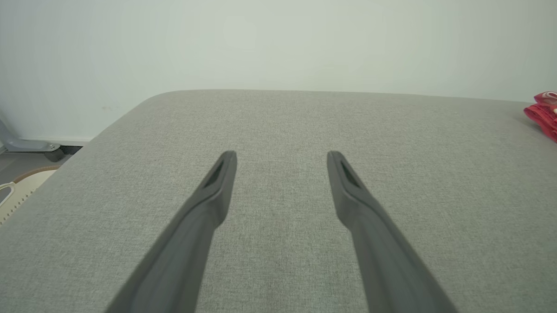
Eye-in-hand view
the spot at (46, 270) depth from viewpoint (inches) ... 7.5
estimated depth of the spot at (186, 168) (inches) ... 11.1
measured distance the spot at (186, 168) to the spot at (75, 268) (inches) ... 5.5
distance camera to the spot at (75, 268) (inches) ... 7.6
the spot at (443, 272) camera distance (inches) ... 8.0
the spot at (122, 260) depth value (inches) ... 7.8
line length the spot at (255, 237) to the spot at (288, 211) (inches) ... 1.7
